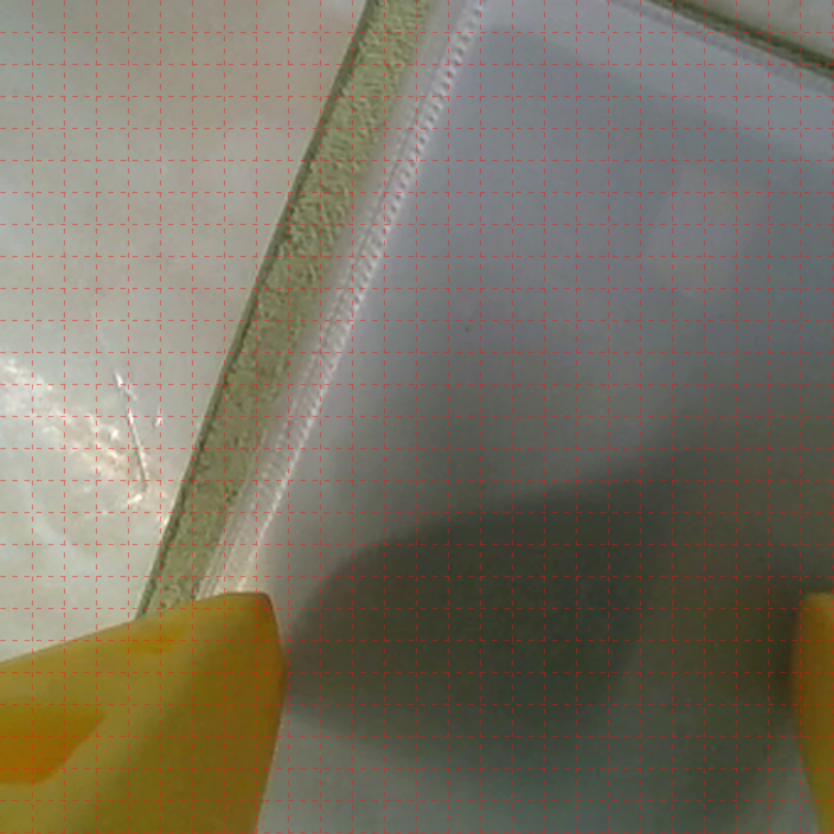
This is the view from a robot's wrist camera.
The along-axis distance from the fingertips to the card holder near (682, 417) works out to 0.5 in.
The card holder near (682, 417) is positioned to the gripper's right.
